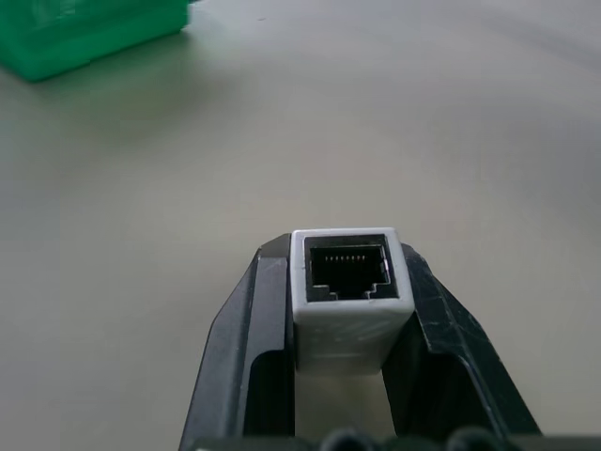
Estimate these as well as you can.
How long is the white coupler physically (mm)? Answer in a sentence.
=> The longest visible dimension of the white coupler is 31 millimetres.
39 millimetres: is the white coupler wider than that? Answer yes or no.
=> no
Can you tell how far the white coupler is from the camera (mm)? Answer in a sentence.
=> The white coupler sits 65 millimetres from the camera.
